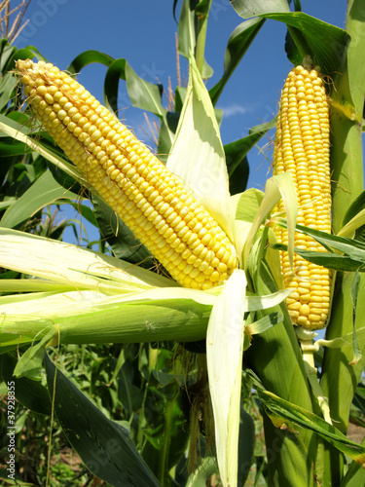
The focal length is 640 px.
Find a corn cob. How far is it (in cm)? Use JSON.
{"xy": [309, 186], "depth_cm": 46.1}
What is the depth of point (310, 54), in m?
0.500
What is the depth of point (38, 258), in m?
0.451
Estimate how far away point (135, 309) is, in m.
0.395
